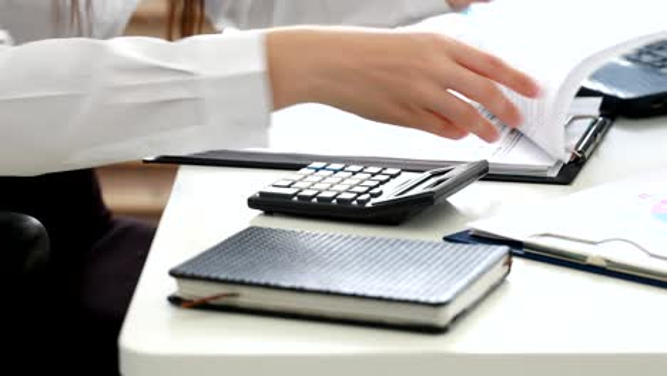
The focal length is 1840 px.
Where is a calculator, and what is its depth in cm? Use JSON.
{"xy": [362, 190], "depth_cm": 121.4}
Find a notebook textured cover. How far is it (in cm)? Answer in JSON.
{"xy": [344, 275], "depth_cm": 103.9}
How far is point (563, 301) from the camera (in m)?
1.06
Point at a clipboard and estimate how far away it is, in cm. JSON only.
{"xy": [392, 163], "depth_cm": 132.2}
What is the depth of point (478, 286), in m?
1.05
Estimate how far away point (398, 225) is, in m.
1.19
